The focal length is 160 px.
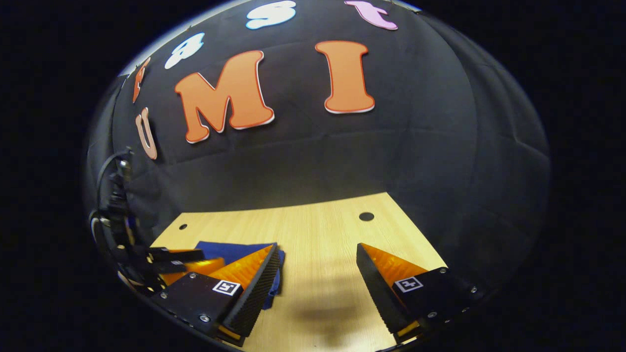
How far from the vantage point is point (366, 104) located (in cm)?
42.0

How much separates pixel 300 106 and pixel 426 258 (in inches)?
24.25

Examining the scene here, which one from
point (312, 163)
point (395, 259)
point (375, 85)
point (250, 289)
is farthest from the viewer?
point (312, 163)

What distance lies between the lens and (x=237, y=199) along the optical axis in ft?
2.045

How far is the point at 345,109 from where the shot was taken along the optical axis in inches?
16.98

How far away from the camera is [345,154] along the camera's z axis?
0.517m

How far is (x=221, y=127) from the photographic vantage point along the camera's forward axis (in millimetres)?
450

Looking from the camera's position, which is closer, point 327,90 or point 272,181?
point 327,90

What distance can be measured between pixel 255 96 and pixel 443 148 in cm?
69.6

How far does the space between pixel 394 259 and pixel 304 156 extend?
0.455 m

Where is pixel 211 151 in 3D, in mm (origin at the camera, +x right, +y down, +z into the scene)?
(-376, -106, 499)

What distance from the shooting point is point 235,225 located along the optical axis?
569mm

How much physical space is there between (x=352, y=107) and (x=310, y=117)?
0.133 meters

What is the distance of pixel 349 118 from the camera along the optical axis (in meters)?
0.448

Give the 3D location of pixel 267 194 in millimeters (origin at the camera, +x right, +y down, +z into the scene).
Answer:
(-179, 81, 608)

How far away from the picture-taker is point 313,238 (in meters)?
0.469

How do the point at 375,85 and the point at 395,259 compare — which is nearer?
the point at 395,259

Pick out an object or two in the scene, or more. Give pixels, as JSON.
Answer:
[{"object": "jeans", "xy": [232, 252]}]
